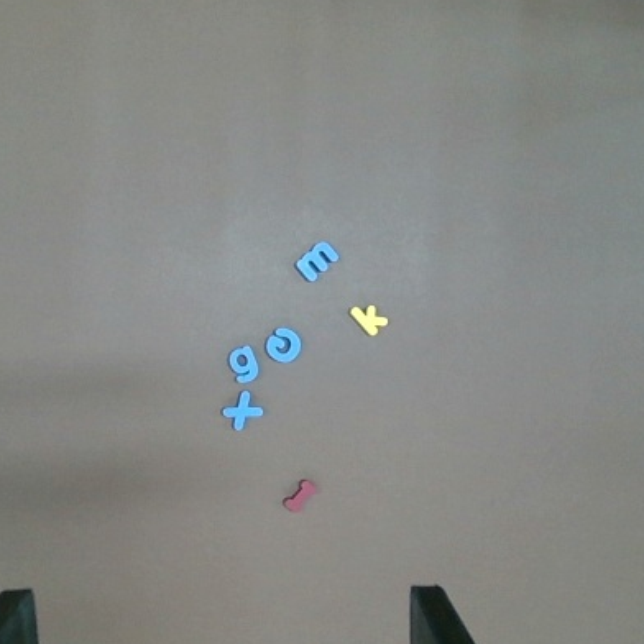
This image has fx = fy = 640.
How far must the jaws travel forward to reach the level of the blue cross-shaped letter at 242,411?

17.3 inches

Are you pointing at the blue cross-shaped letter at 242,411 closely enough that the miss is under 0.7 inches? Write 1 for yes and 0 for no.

0

